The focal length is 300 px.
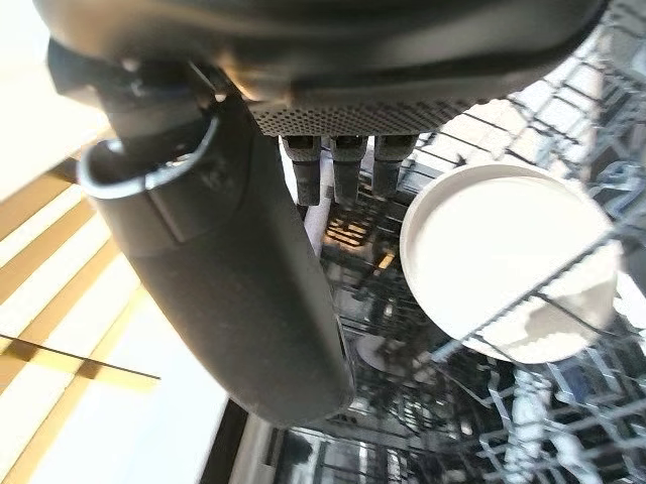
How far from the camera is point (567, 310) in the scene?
0.877 ft

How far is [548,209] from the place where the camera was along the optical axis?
29.5cm

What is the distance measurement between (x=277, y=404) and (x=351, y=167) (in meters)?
0.109

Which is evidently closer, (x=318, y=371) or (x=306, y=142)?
(x=318, y=371)

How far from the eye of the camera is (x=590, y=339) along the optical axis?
0.262m

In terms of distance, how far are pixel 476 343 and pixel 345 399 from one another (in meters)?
0.276

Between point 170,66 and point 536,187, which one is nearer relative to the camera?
point 170,66

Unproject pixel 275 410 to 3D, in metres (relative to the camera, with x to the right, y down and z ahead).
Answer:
(-0.013, 0.043, 0.083)

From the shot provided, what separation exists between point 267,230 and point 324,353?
3.7cm

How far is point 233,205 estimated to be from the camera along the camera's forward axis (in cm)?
5.1

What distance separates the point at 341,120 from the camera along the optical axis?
76 mm

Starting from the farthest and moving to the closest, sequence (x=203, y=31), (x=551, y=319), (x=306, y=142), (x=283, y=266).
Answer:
(x=551, y=319), (x=306, y=142), (x=283, y=266), (x=203, y=31)

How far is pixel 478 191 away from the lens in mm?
326

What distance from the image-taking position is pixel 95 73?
0.044 metres

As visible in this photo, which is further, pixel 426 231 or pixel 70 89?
pixel 426 231

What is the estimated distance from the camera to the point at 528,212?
304mm

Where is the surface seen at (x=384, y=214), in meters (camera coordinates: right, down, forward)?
(0.110, -0.068, 0.542)

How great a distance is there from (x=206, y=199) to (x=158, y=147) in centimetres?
1.1

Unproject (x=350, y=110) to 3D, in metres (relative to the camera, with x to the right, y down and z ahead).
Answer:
(0.006, -0.032, 0.069)

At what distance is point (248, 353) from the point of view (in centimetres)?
6.7

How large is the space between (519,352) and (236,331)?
320 mm

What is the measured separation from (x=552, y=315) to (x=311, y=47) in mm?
337

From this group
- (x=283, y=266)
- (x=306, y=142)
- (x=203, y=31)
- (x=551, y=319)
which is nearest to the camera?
(x=203, y=31)
